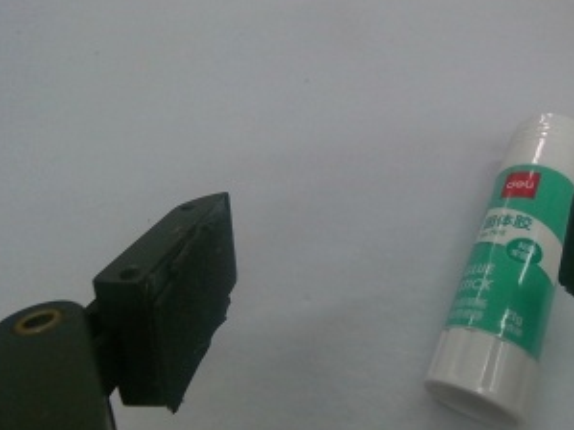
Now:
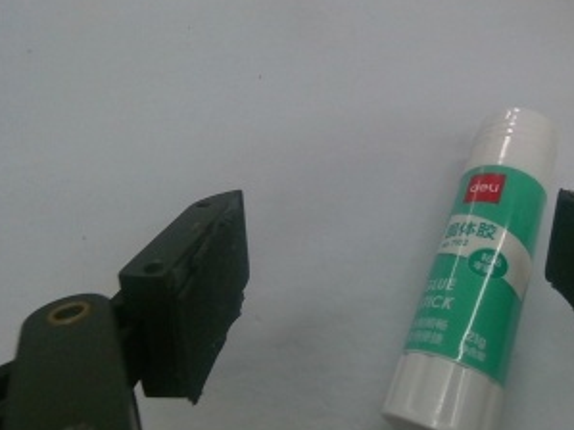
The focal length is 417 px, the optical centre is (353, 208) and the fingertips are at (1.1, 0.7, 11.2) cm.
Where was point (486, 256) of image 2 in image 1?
[523, 244]
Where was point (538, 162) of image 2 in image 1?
[570, 162]
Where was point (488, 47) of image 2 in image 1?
[521, 58]
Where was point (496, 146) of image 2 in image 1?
[531, 148]
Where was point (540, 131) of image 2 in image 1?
[572, 135]
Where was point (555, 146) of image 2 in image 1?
out of view
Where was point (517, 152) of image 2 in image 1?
[551, 153]
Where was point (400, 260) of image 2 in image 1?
[438, 250]
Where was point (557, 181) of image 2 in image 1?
out of view
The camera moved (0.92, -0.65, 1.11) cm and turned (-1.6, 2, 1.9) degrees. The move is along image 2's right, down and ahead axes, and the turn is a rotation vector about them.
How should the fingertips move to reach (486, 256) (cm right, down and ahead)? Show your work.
Match in image 1: (523, 244)
Lens distortion: small
With the camera's turn undone = (523, 244) rotated by (1.6, -2, -1.9) degrees = (507, 227)
Parallax in y = 227 - 256 = -29 px
Pixels from centre = 227 - 208 = 19 px
Depth = (focal length · move down - pixels from centre · move ahead) / parallax = (417 · (-0.65) - 19 · 1.11) / (-29) = (-271.05 - 21.09) / (-29) = -292.14 / (-29) = 10.1 cm
Right of the camera = (x - centre x) · depth / focal length = (486 - 353) · 10.1 / 417 = 3.2 cm
Down from the camera = (y - centre y) · depth / focal length = (256 - 208) · 10.1 / 417 = 1.2 cm
From the fingertips = (right, down, depth) - fingertips = (3.2, 1.2, 10.1) - (1.1, 0.7, 11.2) = (2.1, 0.5, -1.1) cm
Between the fingers? maybe
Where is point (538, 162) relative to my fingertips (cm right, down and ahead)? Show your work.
Match in image 1: (570, 162)
Lens distortion: small
With the camera's turn undone = (570, 162) rotated by (1.6, -2, -1.9) degrees = (551, 144)
Parallax in y = 144 - 162 = -18 px
Pixels from centre = 144 - 208 = -64 px
Depth = (focal length · move down - pixels from centre · move ahead) / parallax = (417 · (-0.65) - (-64) · 1.11) / (-18) = (-271.05 - (-71.04)) / (-18) = -200.01 / (-18) = 11.1 cm
Right of the camera = (x - centre x) · depth / focal length = (538 - 353) · 11.1 / 417 = 4.9 cm
Down from the camera = (y - centre y) · depth / focal length = (162 - 208) · 11.1 / 417 = -1.2 cm
From the fingertips = (right, down, depth) - fingertips = (4.9, -1.2, 11.1) - (1.1, 0.7, 11.2) = (3.8, -1.9, -0.1) cm
Between the fingers? no
